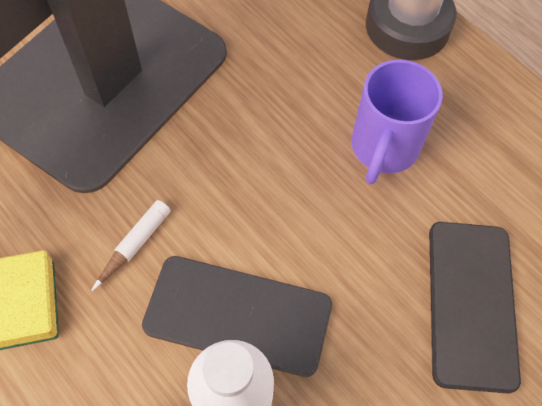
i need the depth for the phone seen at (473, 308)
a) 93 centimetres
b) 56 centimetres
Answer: b
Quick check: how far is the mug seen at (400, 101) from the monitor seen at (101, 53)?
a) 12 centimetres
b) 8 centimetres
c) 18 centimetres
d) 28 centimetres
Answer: d
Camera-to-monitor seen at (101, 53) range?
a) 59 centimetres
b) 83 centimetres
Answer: a
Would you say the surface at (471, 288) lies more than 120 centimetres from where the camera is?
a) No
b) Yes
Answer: a
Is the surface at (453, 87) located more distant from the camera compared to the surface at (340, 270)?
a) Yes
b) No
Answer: a
